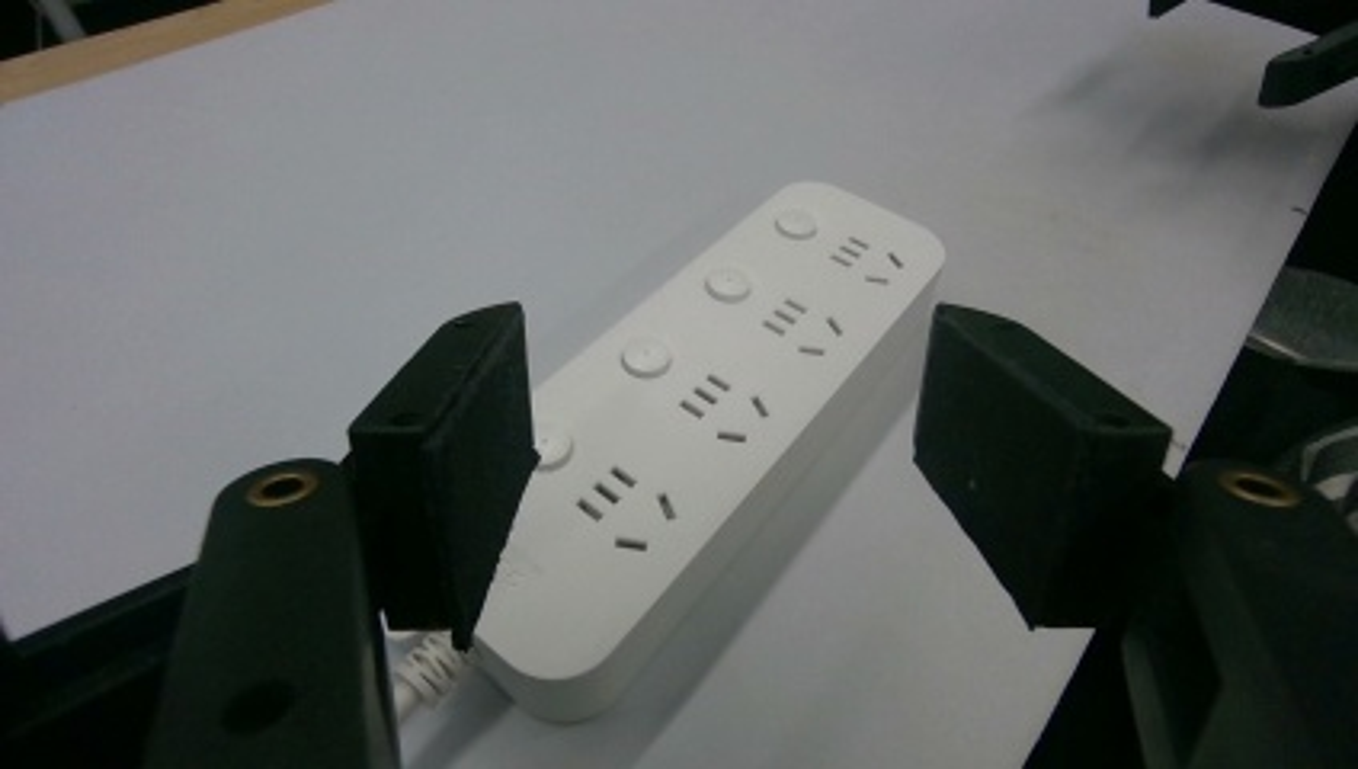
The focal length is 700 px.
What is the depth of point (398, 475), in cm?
7.4
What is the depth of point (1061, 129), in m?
0.364
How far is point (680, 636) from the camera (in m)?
0.186
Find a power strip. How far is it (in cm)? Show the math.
Position in the image: (690, 411)
Opposite edges: (586, 349), (772, 510)
Span in the image = √((772 - 586)² + (510 - 349)²) = 246 px
True span ≈ 7.3 cm
Distance = focal length · true span / span in the image = 700 · 7.3 / 246 = 20.8 cm
